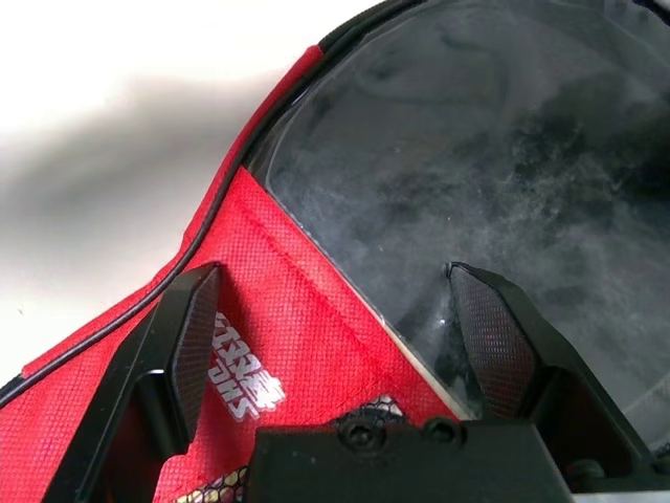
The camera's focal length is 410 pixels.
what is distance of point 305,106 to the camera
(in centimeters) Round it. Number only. 14
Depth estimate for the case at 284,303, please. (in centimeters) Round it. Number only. 12
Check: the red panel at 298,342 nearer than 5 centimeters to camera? no
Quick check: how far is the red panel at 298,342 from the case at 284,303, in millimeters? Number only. 12
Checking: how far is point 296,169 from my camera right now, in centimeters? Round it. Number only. 14
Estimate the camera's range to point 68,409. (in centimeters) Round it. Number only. 11
